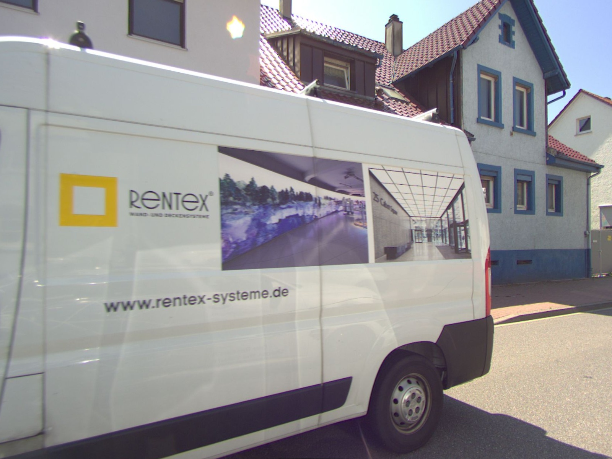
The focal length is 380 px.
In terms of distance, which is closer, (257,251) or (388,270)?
(257,251)

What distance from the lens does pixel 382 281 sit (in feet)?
8.45

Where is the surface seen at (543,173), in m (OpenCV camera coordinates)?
(8.74, -1.98, 13.79)

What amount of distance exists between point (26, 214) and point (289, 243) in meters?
1.28

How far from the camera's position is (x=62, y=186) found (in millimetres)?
3252

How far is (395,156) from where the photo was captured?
276 centimetres

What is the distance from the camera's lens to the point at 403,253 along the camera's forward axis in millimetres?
2695

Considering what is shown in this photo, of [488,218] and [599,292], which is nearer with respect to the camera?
[488,218]

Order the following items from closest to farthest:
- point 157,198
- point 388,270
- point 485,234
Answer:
point 157,198
point 388,270
point 485,234

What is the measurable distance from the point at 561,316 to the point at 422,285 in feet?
21.9

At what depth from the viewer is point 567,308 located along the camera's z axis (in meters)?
8.50

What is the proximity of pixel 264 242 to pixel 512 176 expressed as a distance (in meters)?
13.1

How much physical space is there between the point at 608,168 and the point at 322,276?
25268mm

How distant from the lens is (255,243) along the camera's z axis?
84.1 inches

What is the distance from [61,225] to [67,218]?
2.0 inches

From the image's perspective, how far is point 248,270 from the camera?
2.10 meters

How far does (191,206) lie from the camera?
200 cm

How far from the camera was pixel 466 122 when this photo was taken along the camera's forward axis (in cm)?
338

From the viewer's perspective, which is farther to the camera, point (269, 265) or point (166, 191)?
point (269, 265)

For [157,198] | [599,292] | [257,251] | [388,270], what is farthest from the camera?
[599,292]

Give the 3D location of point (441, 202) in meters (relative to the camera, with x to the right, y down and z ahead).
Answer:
(1.06, -0.20, 2.94)

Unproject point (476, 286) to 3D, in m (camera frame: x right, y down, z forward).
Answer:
(1.41, 0.45, 3.10)

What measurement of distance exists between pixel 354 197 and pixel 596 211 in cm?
2487
